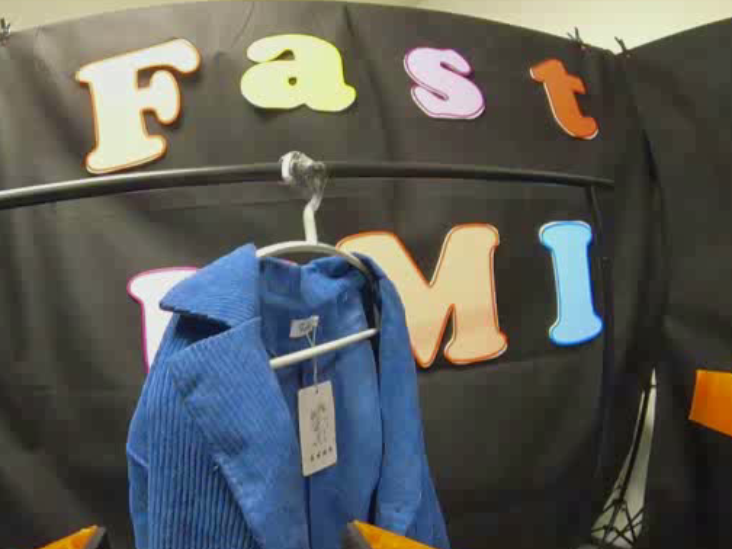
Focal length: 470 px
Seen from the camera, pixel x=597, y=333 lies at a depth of 36.9 inches.
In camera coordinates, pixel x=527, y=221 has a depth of 37.5 inches.
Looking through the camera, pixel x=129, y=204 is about 29.9 inches away.
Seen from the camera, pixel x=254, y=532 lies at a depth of 6.7 inches.
